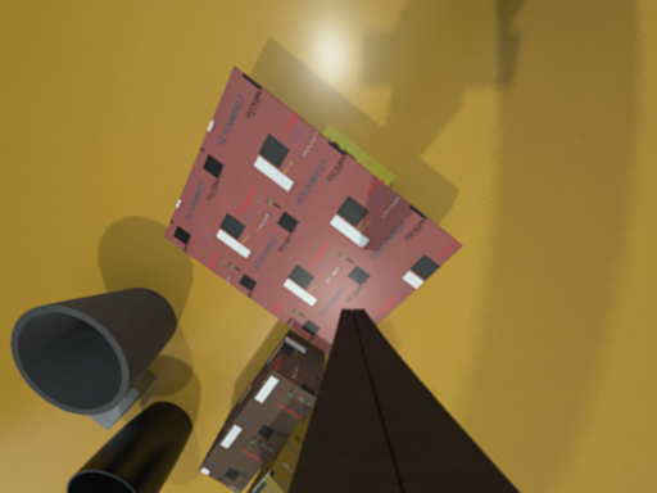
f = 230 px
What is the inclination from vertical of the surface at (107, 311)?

11 degrees

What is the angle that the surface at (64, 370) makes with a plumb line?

11 degrees

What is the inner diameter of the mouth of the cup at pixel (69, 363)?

0.074m

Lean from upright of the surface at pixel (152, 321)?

13 degrees

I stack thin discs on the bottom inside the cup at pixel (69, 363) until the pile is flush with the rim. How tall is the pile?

0.057m

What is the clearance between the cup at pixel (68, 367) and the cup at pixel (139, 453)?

0.044m

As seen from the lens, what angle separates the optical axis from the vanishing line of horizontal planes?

77 degrees

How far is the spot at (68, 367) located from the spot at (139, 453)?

0.087m

